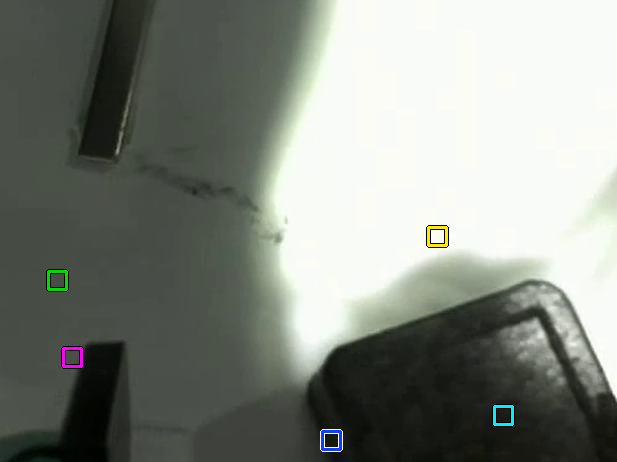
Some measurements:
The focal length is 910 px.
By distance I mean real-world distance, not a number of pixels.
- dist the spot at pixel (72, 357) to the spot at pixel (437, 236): 8.8 cm
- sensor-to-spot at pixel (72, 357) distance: 20.0 cm
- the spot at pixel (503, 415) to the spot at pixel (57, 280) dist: 10.2 cm
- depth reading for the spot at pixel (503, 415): 18.3 cm
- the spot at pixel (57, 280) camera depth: 20.7 cm
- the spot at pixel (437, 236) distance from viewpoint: 21.4 cm
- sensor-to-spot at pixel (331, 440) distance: 18.6 cm
